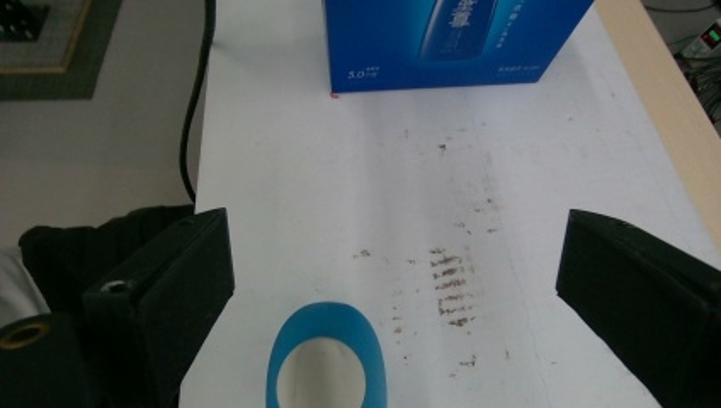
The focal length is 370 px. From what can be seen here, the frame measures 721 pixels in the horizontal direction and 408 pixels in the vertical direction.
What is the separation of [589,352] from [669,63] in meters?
0.407

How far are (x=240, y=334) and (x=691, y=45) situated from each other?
1757mm

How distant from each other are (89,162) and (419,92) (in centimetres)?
116.9

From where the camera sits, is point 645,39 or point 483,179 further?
point 645,39

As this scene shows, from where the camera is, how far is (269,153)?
391mm

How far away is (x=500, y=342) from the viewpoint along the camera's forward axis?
319 mm

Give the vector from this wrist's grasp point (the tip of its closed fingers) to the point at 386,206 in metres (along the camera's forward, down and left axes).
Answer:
(0.257, -0.003, -0.018)

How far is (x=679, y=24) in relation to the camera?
1.408 m

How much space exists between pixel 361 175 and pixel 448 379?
0.204 metres

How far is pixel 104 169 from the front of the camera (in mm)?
1142

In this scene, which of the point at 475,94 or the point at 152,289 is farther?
the point at 475,94

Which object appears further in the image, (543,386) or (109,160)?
(109,160)

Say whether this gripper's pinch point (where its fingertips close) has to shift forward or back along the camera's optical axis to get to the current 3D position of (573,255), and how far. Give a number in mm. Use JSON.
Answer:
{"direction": "back", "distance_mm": 23}

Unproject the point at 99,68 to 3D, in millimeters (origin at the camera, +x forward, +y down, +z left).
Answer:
(1296, -476, 920)

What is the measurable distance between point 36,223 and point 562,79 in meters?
1.361

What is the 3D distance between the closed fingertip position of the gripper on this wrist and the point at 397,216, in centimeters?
25.4

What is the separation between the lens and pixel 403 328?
322 millimetres

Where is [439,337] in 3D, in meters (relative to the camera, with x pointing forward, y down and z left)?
(0.320, 0.116, -0.069)

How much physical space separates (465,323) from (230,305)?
8.20 inches

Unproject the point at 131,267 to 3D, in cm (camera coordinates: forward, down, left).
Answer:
(6.6, 1.2, 4.1)

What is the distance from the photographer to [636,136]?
16.14 inches

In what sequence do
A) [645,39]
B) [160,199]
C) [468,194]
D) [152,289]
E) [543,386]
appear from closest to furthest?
1. [152,289]
2. [543,386]
3. [468,194]
4. [645,39]
5. [160,199]

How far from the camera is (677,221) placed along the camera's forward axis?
1.210 ft

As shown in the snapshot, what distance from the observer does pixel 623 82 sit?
0.442 metres

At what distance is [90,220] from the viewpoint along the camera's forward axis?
42.43 inches

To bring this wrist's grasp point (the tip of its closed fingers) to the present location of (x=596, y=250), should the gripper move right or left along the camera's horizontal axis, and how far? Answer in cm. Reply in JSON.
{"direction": "right", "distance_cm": 4.4}

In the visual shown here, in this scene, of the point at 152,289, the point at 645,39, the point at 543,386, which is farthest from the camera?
the point at 645,39
